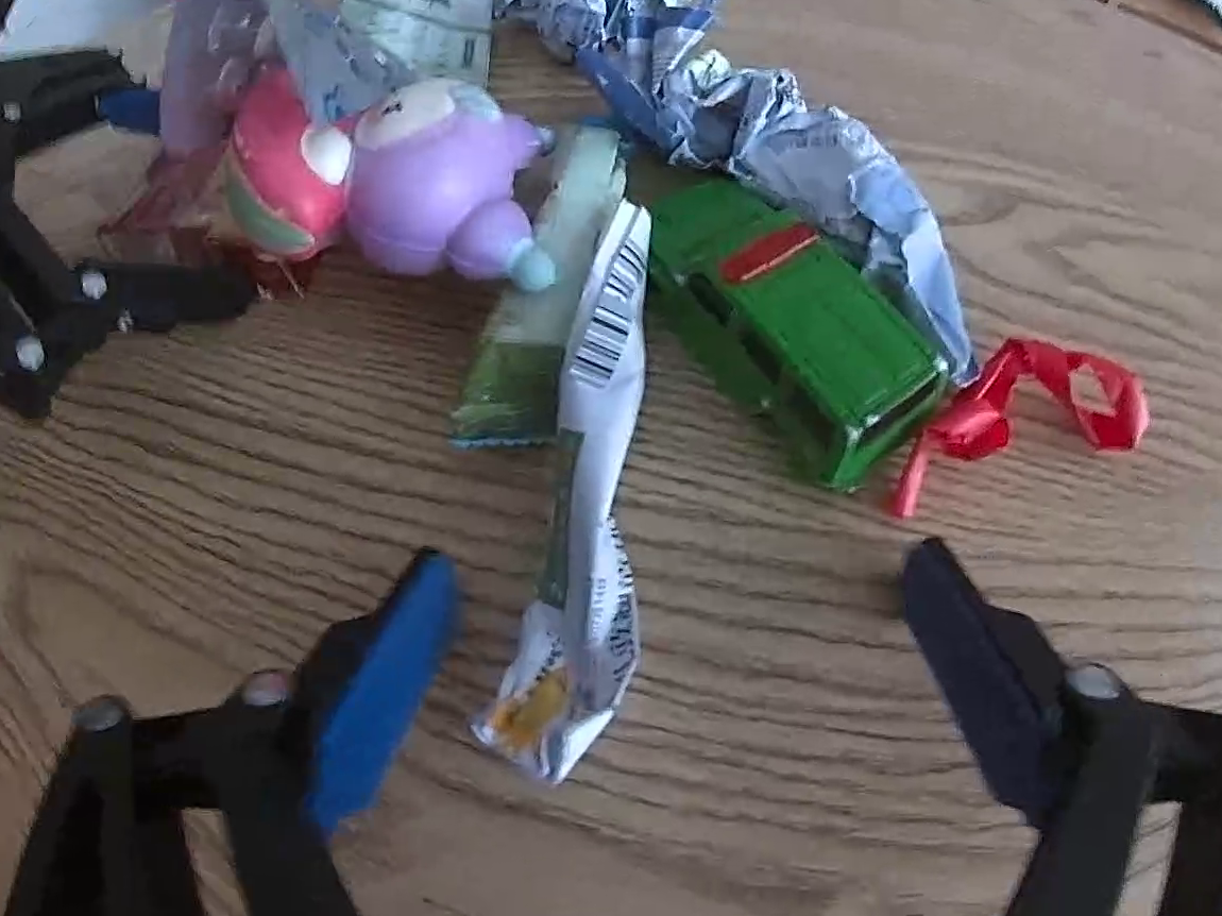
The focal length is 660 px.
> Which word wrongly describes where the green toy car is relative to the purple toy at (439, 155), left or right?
left
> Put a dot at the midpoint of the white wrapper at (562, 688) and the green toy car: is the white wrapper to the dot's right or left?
left
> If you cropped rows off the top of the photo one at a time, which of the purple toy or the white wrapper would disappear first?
the purple toy
